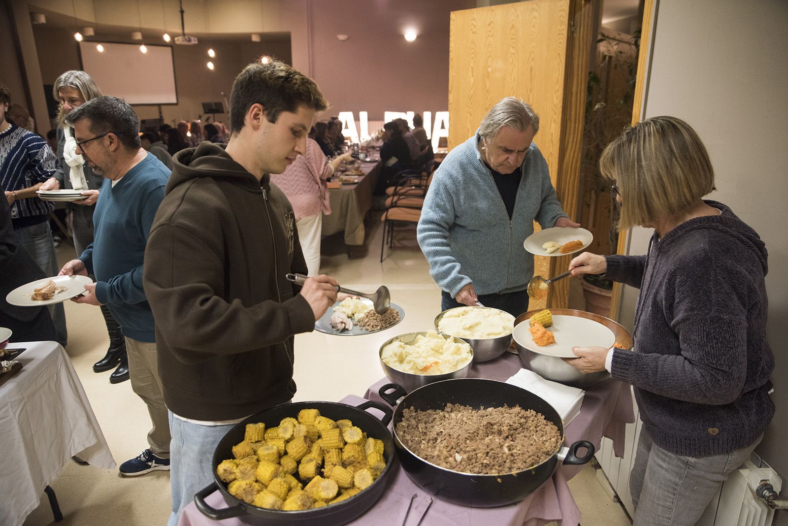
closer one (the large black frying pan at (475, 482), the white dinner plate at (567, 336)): the large black frying pan
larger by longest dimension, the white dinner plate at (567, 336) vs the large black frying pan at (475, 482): the large black frying pan
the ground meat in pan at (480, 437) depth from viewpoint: 144 centimetres
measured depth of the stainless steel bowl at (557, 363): 169 centimetres
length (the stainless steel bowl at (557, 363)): 31 centimetres
